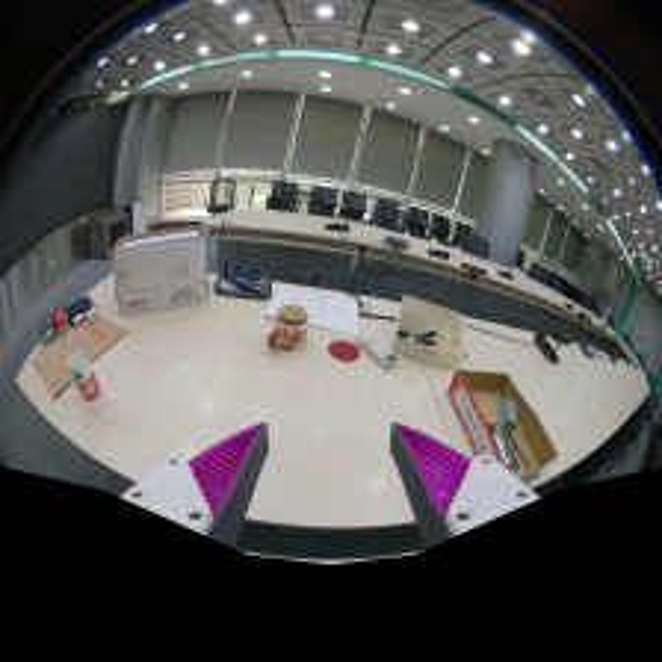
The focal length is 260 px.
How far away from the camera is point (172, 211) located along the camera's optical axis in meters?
4.184

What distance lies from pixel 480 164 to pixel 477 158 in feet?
0.579

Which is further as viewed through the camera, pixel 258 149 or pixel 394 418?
pixel 258 149

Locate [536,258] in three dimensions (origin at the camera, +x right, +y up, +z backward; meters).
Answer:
(5.995, 2.088, -5.549)

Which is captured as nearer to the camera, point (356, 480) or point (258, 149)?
point (356, 480)

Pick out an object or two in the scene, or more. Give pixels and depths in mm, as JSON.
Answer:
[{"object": "white box", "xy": [161, 273], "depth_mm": 630}, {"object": "flat red disc", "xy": [344, 353], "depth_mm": 705}, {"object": "rectangular tray", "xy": [500, 421], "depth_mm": 565}, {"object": "small cylindrical jar", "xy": [288, 329], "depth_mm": 629}]

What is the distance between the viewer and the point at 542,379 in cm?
77.4

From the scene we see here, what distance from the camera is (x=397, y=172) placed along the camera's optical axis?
185.80 inches

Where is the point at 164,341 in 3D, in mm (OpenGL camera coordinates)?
(-456, -32, -590)

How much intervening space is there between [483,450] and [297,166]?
5385 mm

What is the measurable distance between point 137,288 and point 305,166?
16.196ft

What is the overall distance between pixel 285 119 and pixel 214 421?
545.4 centimetres

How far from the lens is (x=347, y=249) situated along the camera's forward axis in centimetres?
189.5

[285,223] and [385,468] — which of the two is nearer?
[385,468]

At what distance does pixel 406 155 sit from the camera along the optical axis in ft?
14.711

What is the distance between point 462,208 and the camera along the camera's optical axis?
5246mm

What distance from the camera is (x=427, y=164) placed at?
4628 mm

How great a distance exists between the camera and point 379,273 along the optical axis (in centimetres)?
225.6
